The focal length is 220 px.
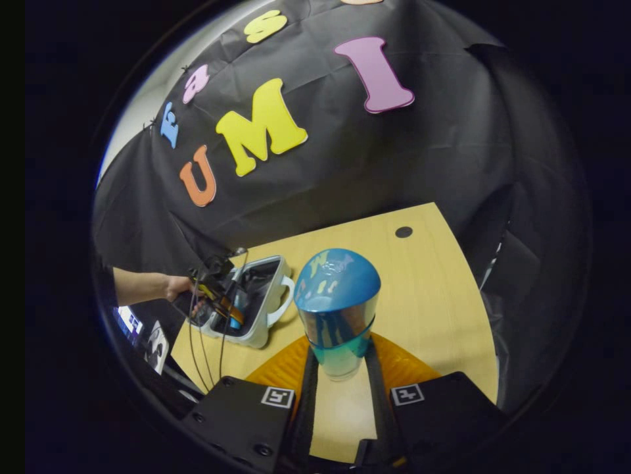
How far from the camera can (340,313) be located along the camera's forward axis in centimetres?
7.6

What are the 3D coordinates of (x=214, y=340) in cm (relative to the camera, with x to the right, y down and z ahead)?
(-34.2, 36.9, 57.3)

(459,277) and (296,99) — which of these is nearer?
(459,277)

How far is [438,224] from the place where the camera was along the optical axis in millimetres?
603

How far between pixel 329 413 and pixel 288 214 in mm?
772

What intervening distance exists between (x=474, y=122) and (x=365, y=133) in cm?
39.2

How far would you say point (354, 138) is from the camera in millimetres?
623

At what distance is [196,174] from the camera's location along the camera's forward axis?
0.833 metres

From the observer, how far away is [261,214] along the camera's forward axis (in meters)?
0.894

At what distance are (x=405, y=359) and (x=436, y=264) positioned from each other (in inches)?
18.45

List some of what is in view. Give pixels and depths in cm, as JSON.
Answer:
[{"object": "wooden table", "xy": [438, 309], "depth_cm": 37.5}, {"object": "blue-capped bottle", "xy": [336, 297], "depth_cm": 7.7}]

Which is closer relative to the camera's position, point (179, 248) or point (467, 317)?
point (467, 317)

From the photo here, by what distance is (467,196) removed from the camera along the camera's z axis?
660mm

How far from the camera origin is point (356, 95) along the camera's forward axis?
0.514m

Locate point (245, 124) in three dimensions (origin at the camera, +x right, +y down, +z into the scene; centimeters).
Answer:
(-26.2, -46.7, 66.1)

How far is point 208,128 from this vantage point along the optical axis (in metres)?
0.690

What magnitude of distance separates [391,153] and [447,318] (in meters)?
0.575

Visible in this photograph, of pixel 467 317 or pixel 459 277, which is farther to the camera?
pixel 459 277
